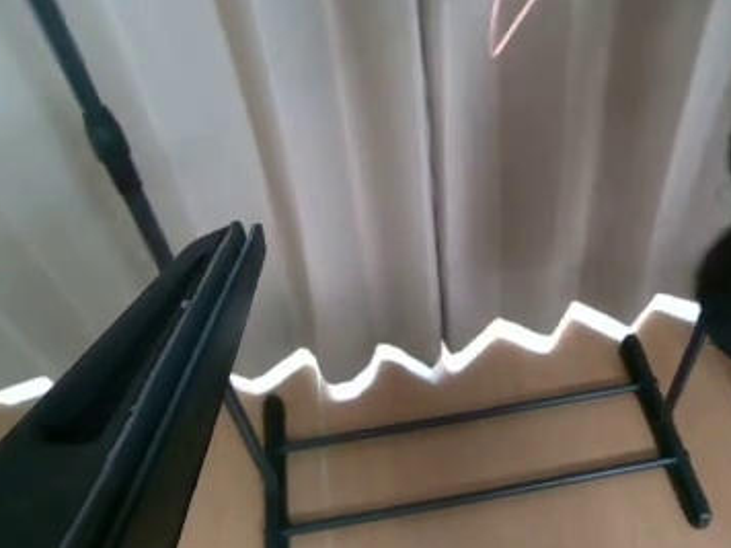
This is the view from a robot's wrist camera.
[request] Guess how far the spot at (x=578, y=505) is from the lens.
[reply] It's 1200mm away.
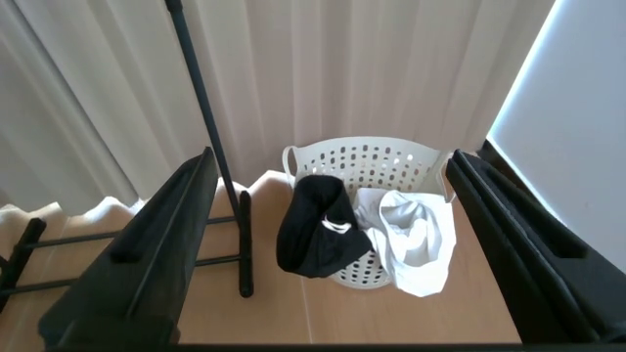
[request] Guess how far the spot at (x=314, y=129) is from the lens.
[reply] It's 1151mm away.
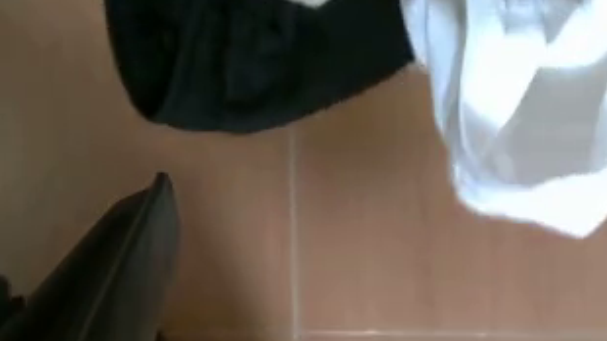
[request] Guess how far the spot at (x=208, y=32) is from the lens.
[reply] It's 394mm away.
